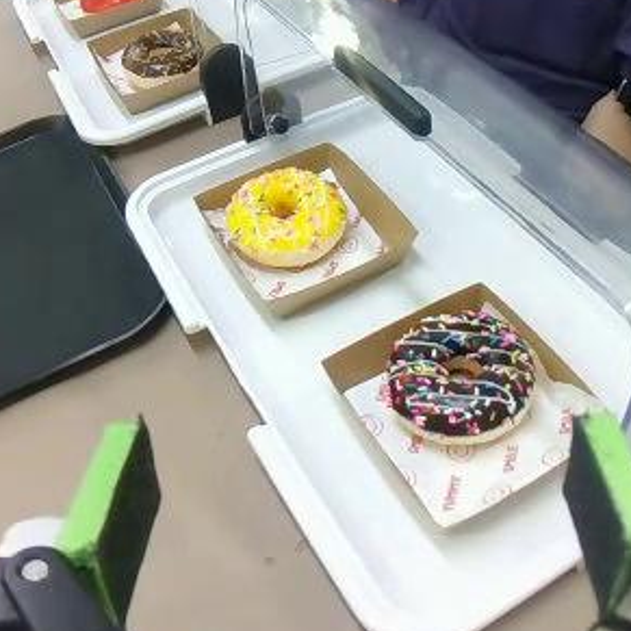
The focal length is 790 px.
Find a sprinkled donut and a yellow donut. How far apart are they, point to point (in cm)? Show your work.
Sprinkled donut: pixel (462, 371), depth: about 45.7 cm
Yellow donut: pixel (289, 213), depth: about 59.5 cm
Difference across the image: about 14.1 cm
Depth difference = 59.5 - 45.7 = 13.8 cm
Straight-line distance = sqrt(difference across the image^2 + depth difference^2) = sqrt(14.1^2 + 13.8^2) = 19.7 cm
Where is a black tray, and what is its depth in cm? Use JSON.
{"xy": [5, 274], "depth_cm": 63.2}
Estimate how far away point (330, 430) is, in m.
0.48
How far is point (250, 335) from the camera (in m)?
0.55
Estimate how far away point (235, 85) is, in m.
0.70
